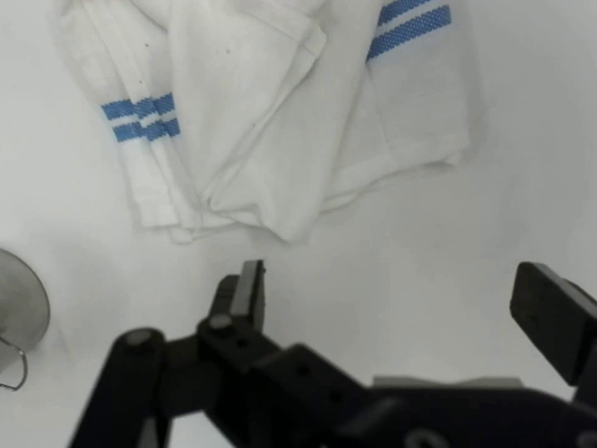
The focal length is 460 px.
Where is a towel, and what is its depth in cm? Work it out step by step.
Position in the image: (275, 117)
Edges: (106, 121), (470, 121)
Apparent size = 470 − 106 = 364 px
Actual size ≈ 22.3 cm
Distance from the camera = focal length × actual size / apparent size = 460 × 22.3 / 364 = 28.2 cm
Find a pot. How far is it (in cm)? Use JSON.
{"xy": [2, 287], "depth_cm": 30.4}
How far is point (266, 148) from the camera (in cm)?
28.6
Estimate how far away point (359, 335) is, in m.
0.317
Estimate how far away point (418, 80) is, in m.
0.264
